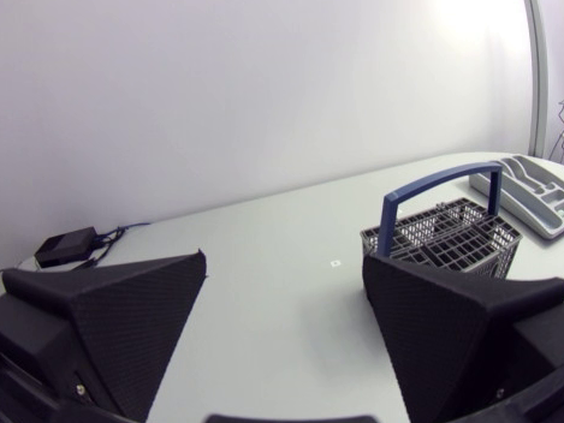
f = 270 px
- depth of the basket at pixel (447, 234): 33.3 cm.
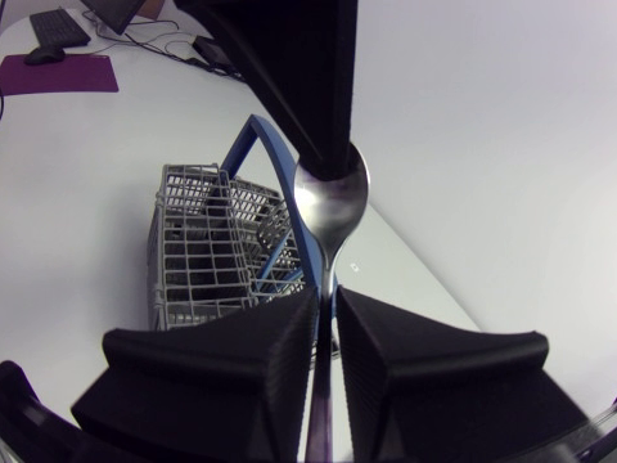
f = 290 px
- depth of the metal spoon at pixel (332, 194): 10.7 cm.
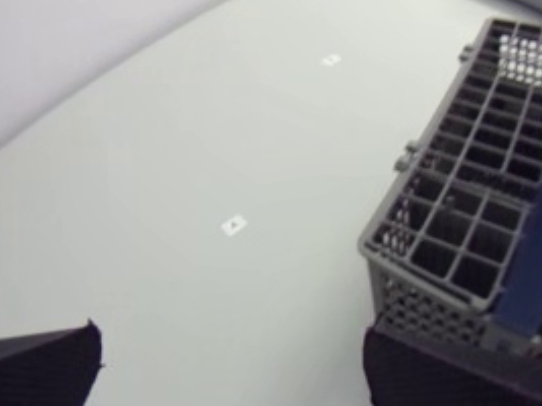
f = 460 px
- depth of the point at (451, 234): 19.5 cm.
